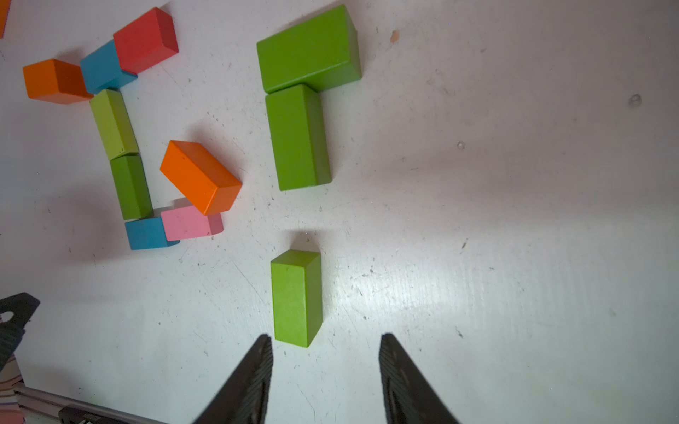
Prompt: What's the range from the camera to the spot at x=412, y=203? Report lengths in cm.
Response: 16.5 cm

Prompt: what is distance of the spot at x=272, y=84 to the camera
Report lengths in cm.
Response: 15.5 cm

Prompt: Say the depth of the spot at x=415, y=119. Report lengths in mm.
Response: 156 mm

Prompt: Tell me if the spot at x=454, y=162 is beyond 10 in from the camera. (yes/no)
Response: no

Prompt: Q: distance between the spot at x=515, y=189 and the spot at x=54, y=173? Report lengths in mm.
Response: 509 mm

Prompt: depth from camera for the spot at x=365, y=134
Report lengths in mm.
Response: 169 mm

